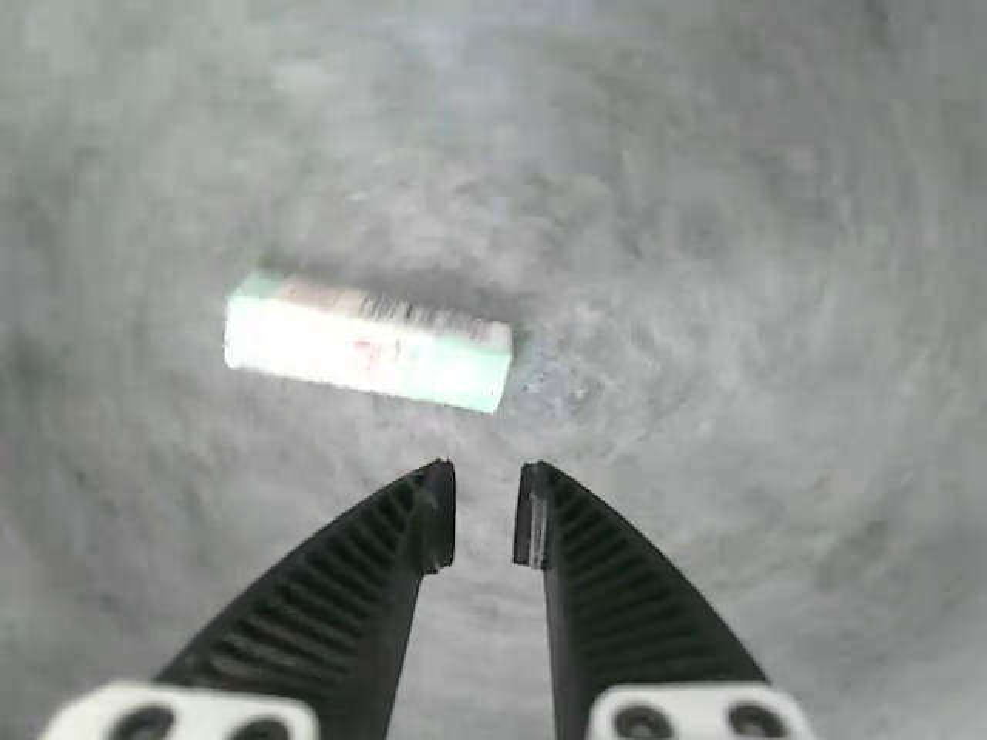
| the eraser width across (centimetres) | 2.1 |
| true length of the eraser (centimetres) | 5.9 |
| the grey mat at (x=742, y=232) → the eraser at (x=366, y=343) length (centimetres) | 8.3 |
